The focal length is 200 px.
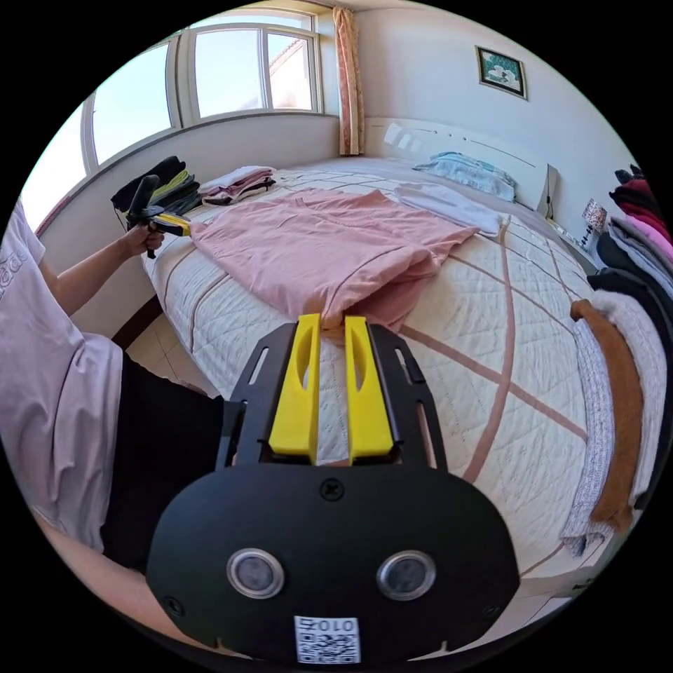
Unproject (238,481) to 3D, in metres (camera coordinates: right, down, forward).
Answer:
(-0.028, 0.040, 0.044)

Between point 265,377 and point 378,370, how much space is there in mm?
49

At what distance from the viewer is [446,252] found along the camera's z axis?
23.7 cm

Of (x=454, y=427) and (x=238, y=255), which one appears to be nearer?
(x=454, y=427)

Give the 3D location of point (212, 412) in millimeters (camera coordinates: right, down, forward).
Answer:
(-181, 100, 243)

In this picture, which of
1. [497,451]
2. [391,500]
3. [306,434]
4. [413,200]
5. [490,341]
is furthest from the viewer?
[413,200]

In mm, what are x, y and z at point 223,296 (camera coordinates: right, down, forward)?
(-137, -56, 210)

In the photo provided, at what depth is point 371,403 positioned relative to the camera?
0.238ft

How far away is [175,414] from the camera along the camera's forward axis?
207mm

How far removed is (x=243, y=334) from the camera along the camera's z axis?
0.590 feet

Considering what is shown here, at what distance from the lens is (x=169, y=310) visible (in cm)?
28.1

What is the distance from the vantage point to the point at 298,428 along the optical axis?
0.064 meters

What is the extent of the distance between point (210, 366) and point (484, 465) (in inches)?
11.12

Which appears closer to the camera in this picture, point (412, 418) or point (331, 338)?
point (412, 418)

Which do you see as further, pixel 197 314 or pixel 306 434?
pixel 197 314

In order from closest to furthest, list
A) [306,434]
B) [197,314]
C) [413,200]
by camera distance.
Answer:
[306,434], [197,314], [413,200]

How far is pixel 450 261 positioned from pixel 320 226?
20.2cm

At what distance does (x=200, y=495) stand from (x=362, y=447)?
2.10 inches

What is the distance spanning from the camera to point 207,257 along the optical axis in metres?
0.266

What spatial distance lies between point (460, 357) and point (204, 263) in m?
0.365

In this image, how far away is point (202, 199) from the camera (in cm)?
54.0

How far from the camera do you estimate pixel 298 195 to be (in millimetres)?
437

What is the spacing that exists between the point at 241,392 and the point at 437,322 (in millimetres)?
167
